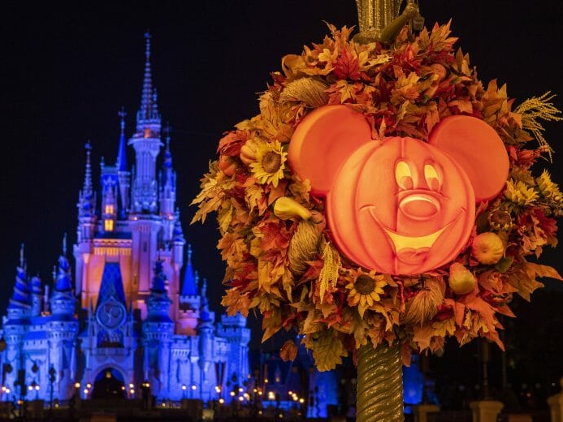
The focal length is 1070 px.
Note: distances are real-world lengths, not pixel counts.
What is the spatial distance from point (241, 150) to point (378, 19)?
98cm

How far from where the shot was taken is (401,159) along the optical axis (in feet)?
15.3

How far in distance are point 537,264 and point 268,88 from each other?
1459 millimetres

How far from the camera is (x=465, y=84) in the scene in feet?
15.9

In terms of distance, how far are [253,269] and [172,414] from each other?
217 ft

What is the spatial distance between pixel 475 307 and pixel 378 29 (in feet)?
4.61

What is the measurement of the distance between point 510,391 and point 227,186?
3242 centimetres

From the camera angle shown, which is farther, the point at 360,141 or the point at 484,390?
the point at 484,390

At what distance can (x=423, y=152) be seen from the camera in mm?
4682

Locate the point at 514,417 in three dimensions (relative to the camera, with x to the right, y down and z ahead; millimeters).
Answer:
(4537, 4024, 20770)

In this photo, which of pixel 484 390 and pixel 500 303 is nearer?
pixel 500 303

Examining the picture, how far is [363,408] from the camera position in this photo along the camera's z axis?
189 inches

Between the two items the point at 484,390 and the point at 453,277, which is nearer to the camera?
the point at 453,277

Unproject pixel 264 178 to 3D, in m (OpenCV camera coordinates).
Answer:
(-0.07, -0.14, 4.59)

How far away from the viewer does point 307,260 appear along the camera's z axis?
4.52m

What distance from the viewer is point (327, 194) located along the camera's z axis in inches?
182

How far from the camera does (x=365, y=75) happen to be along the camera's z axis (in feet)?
15.4

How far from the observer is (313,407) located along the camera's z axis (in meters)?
77.0

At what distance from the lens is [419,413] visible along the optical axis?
25.9m

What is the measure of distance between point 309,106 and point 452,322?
1.13 metres

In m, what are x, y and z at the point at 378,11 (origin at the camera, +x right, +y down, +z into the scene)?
(0.47, -0.95, 5.10)
